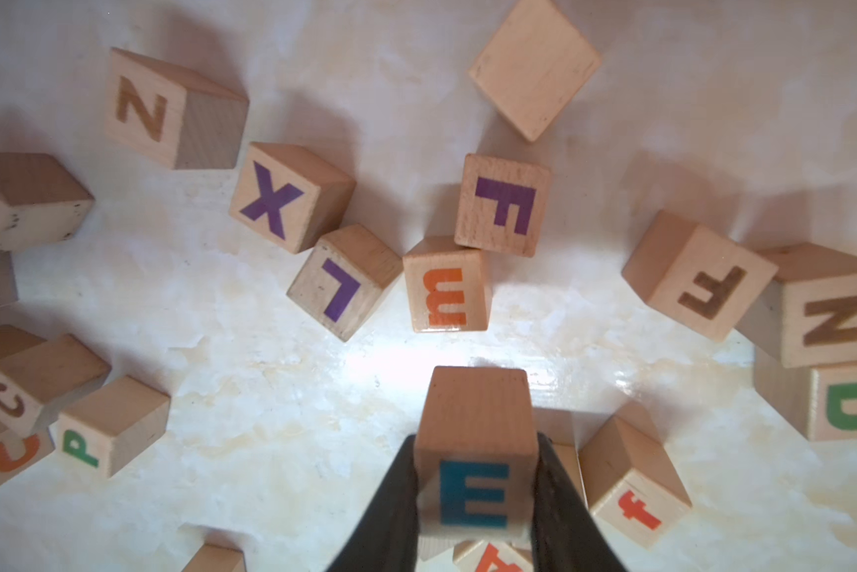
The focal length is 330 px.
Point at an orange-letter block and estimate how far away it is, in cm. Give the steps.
Pixel: (444, 269)
Endpoints: (406, 284), (489, 282)
Size in pixels = sqrt((489 - 406)^2 + (284 - 282)^2) = 83 px
Physical size: about 3.1 cm
Depth = focal length * physical size / size in pixels = 330 * 3.1 / 83 = 12.3 cm
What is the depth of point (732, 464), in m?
0.158
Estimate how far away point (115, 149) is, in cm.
15.8
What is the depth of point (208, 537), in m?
0.218
